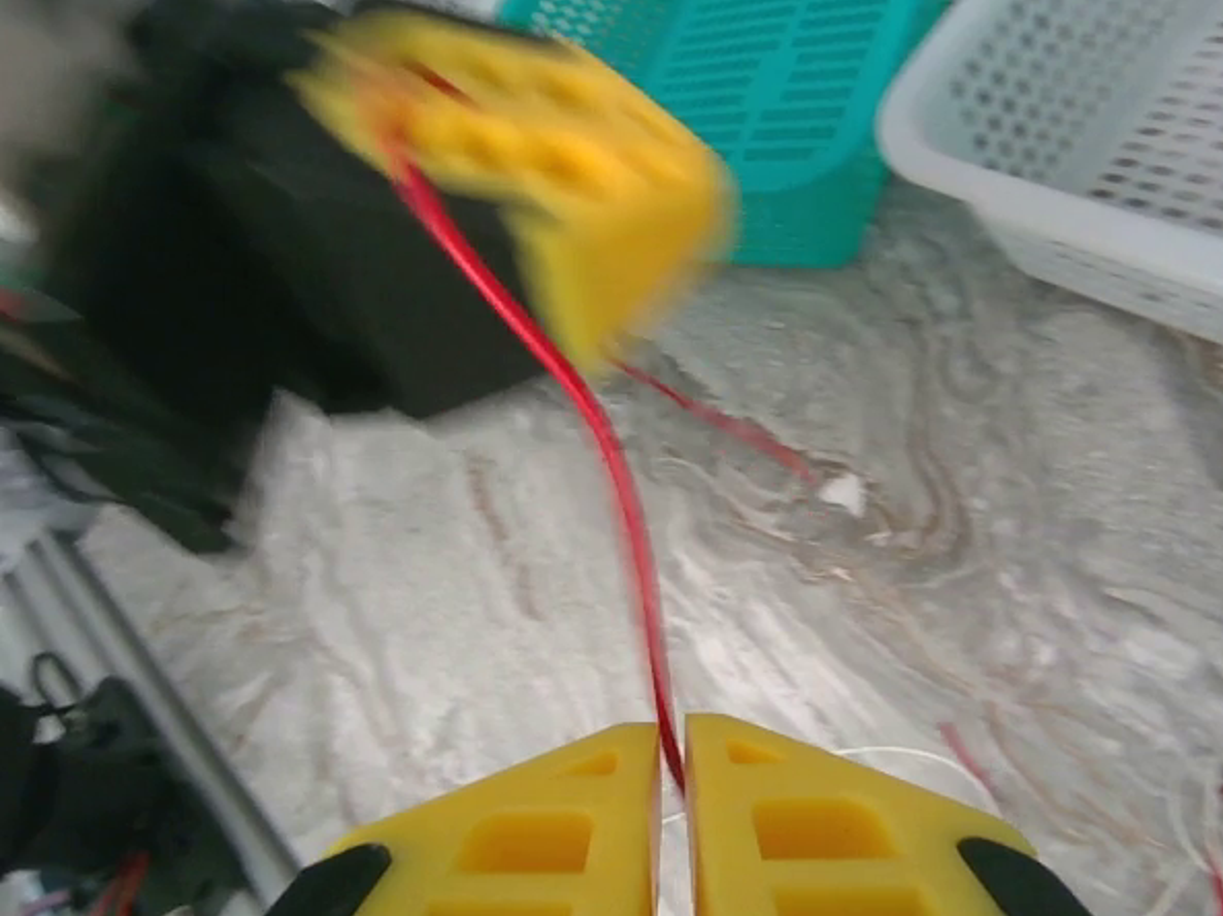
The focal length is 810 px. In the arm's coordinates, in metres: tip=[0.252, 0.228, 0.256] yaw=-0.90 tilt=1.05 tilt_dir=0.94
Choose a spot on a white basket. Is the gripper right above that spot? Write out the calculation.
White basket: pixel (1116, 108)
Going straight down, the gripper lands at: (964, 875)
Offset right in the picture ≈ 0.135 m
Offset up in the picture ≈ 0.307 m
Picture right, in the arm's axes = (cos(yaw), sin(yaw)) = (cos(-0.90), sin(-0.90)) = (0.622, -0.783)
Picture up, in the arm's axes = (-sin(yaw), cos(yaw)) = (0.783, 0.622)
Move = offset right × picture right + offset up × picture up = 0.135 × (0.622, -0.783) + 0.307 × (0.783, 0.622) = (0.324, 0.085) m
Goal = tip + move = (0.252, 0.228) + (0.324, 0.085) = (0.576, 0.313) m
Distance to move = √(0.324² + 0.085²) = 0.335 m
Lined up (within 0.02 m)? 0.335 ≥ 0.02, so no
